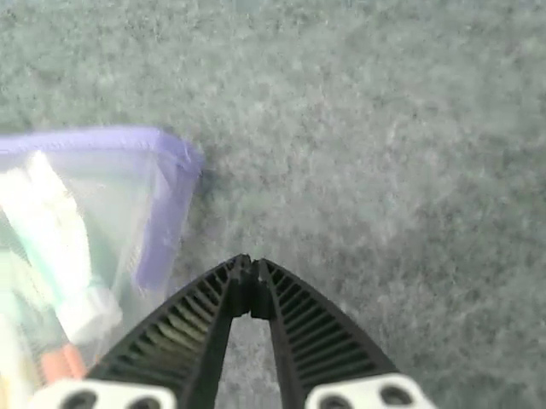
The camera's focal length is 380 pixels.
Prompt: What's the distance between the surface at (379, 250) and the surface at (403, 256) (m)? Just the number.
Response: 0.010

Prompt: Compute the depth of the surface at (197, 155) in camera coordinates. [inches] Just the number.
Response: 6.8

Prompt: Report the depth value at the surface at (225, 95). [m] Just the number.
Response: 0.188

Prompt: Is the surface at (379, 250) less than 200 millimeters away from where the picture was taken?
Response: yes

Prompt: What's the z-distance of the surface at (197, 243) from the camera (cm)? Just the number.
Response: 16.5

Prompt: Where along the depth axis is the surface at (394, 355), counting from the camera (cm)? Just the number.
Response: 14.1

